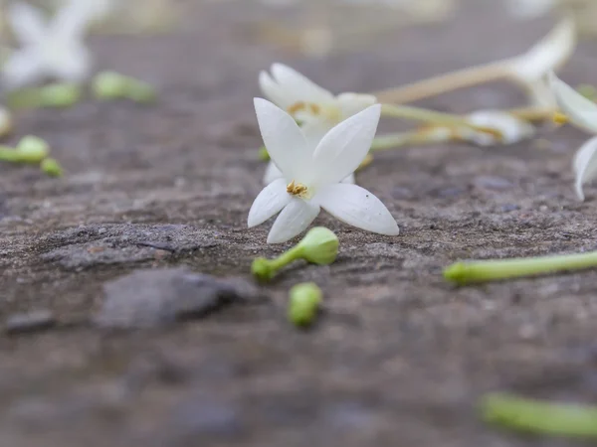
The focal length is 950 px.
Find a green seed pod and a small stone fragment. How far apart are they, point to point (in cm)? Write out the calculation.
Green seed pod: at (303, 303), depth ≈ 16.0 cm
Small stone fragment: at (167, 298), depth ≈ 16.5 cm
Gap across the image ≈ 2.4 cm
Depth gap = 16.5 − 16.0 = 0.5 cm
Total distance = √(gap across the image² + depth gap²) = √(2.4² + 0.5²) = 2.5 cm
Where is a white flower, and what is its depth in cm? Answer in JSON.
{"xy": [316, 176], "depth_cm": 19.1}
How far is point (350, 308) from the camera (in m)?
0.17
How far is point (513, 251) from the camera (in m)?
0.19
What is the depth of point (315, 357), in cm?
15.3
